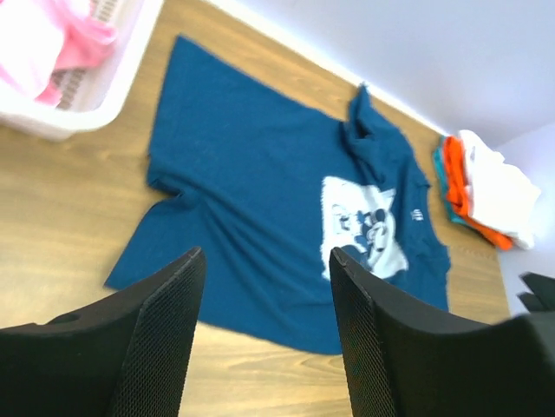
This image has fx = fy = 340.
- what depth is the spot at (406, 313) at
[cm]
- ~7.7 cm
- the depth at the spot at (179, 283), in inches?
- ~4.4 in
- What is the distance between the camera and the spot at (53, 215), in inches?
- ~12.8 in
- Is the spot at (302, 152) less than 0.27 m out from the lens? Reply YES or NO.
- NO
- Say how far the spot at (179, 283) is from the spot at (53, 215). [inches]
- ~11.2 in
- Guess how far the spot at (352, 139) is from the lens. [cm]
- ~59.0 cm
